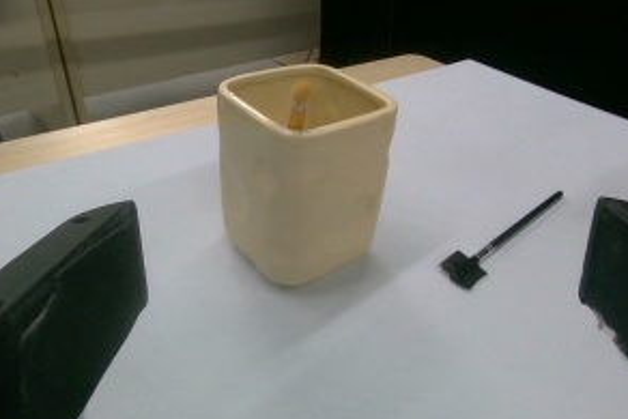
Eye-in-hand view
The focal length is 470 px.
Tell me the width of the cup in the real world.
9.8cm.
Camera distance of the cup?
23.2cm.
